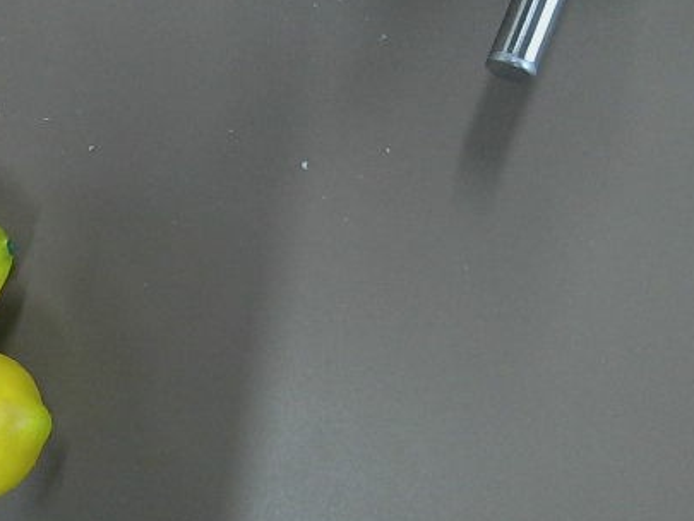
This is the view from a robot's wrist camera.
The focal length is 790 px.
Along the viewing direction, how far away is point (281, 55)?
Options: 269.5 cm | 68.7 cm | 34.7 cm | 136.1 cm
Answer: 34.7 cm
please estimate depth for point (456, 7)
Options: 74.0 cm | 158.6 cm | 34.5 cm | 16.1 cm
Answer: 34.5 cm
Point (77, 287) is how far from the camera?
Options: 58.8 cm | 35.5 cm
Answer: 35.5 cm
